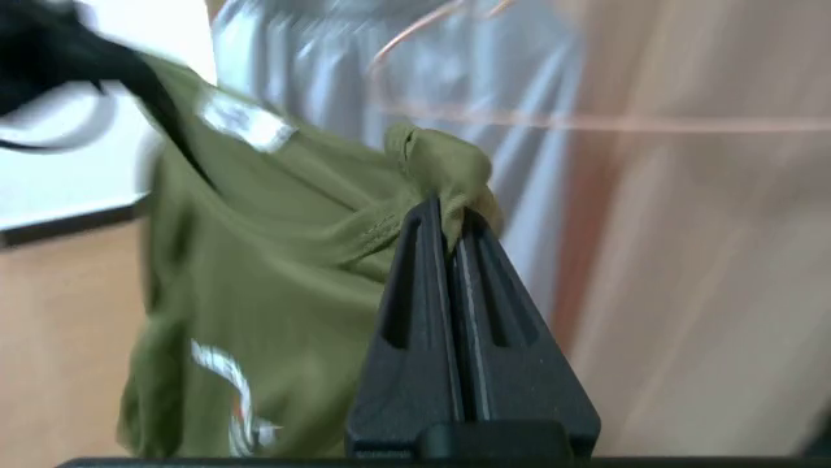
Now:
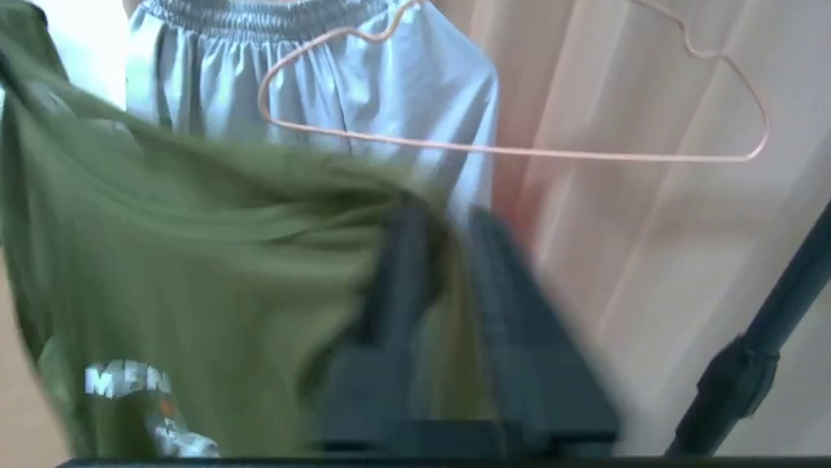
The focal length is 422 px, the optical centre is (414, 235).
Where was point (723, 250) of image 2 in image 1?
out of view
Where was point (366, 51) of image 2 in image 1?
[461, 27]
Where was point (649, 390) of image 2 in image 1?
[756, 375]
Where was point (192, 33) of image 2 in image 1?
[286, 23]
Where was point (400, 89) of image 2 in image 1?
[491, 65]
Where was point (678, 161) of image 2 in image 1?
[798, 126]
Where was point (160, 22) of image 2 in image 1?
[260, 16]
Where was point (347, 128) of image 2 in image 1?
[437, 108]
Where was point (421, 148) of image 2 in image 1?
[511, 126]
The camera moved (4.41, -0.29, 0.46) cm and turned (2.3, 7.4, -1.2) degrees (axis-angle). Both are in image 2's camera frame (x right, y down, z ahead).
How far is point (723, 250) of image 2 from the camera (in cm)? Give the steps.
Same point in image 1: out of view, so can't triangulate
Depth by eye ≈ 54.6 cm
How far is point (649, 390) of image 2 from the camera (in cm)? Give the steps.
Same point in image 1: (756, 375)
Lens distortion: small
With the camera's turn undone = (756, 375) rotated by (-2.3, -7.4, 1.2) degrees = (675, 387)
Parallax in x = 675 - 649 = 26 px
Pixels from centre = 675 - 414 = 261 px
Depth = (focal length * move right - pixels from centre * move ahead) / parallax = (422 * 4.41 - 261 * 0.46) / 26 = (1861.02 - 120.06) / 26 = 1740.96 / 26 = 67.0 cm
